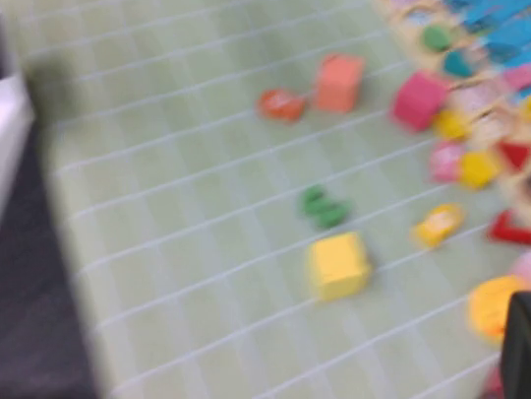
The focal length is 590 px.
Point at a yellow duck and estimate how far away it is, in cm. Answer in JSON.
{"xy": [492, 304], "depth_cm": 44.8}
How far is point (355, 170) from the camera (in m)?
0.515
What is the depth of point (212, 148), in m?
0.519
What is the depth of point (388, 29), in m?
0.616
